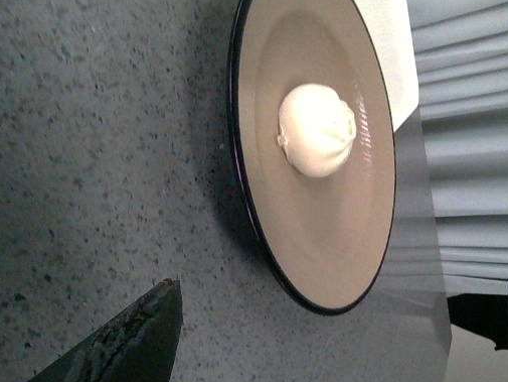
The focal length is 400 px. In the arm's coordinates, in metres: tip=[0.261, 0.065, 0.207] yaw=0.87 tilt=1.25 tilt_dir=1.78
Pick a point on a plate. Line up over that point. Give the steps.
Plate: pixel (322, 230)
Going straight down, the gripper lands at: (70, 301)
Error right in the picture ≈ 0.150 m
Error up in the picture ≈ 0.060 m
Picture right, in the arm's axes = (cos(yaw), sin(yaw)) = (cos(0.87), sin(0.87)) = (0.645, 0.764)
Picture up, in the arm's axes = (-sin(yaw), cos(yaw)) = (-0.764, 0.645)
Move = error right × picture right + error up × picture up = 0.150 × (0.645, 0.764) + 0.060 × (-0.764, 0.645) = (0.051, 0.153) m
New position = tip + move = (0.261, 0.065) + (0.051, 0.153) = (0.312, 0.218) m
Distance to move = √(0.051² + 0.153²) = 0.161 m
Already lined up (within 0.02 m)? 0.161 ≥ 0.02, so no
